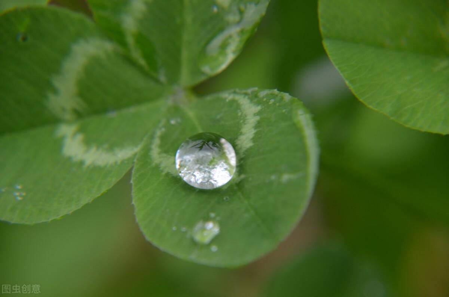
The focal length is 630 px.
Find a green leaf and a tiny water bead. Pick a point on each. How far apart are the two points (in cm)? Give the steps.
Green leaf: pixel (245, 194), depth: about 5.0 cm
Tiny water bead: pixel (206, 160), depth: about 5.2 cm
Gap across the image: about 0.4 cm
Depth gap = 5.2 - 5.0 = 0.2 cm
Total distance = sqrt(gap across the image^2 + depth gap^2) = sqrt(0.4^2 + 0.2^2) = 0.4 cm
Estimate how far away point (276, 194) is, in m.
0.05
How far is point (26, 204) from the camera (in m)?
0.06
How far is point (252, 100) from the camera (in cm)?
5.5
